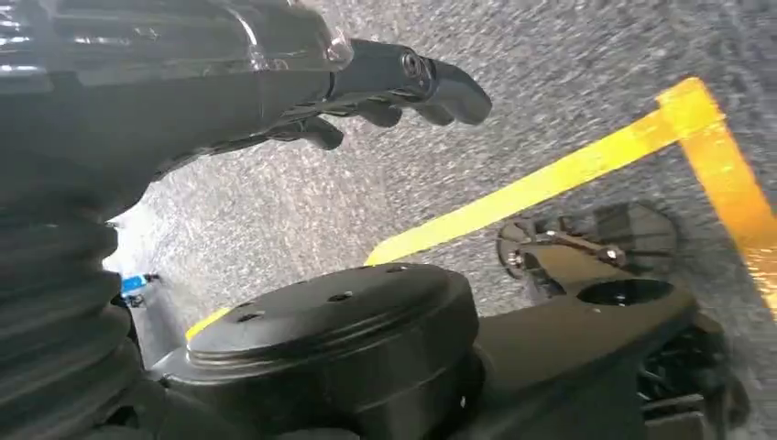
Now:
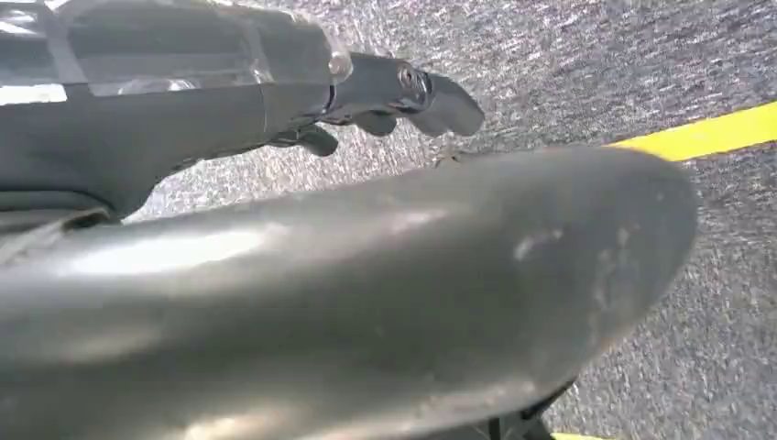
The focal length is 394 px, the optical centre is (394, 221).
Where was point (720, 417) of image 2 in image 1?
out of view
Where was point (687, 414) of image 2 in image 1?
out of view
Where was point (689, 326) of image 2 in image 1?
out of view
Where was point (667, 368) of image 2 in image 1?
out of view
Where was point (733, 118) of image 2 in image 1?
out of view
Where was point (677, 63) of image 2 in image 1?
out of view
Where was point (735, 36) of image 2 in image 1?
out of view
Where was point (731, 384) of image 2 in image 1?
out of view
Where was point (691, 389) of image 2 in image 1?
out of view
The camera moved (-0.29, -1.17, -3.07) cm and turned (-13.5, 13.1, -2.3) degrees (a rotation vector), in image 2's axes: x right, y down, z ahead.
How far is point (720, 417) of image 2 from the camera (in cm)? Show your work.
Same point in image 1: out of view, so can't triangulate
Depth ≈ 57.1 cm
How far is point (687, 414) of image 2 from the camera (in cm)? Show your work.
Same point in image 1: out of view, so can't triangulate
Depth ≈ 59.1 cm
